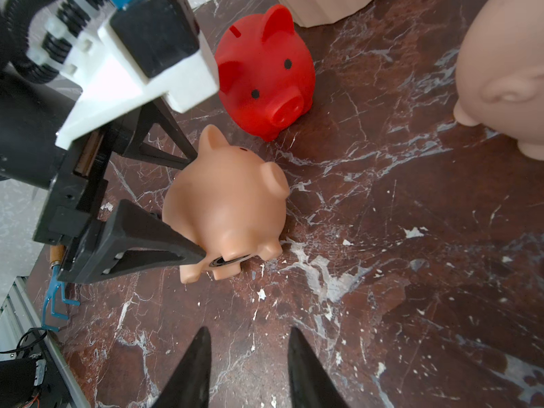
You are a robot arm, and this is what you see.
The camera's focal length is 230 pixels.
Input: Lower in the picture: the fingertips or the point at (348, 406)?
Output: The point at (348, 406)
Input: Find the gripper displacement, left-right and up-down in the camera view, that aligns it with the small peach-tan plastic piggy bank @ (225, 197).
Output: Left by 17 millimetres, then up by 15 millimetres
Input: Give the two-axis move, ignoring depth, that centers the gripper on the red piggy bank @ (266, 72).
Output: Right by 16 millimetres, then up by 95 millimetres
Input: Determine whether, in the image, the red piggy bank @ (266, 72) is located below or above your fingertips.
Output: Above
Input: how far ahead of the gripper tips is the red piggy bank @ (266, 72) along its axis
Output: Around 170 millimetres
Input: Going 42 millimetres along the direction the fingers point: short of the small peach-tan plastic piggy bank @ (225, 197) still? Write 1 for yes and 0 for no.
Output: 1
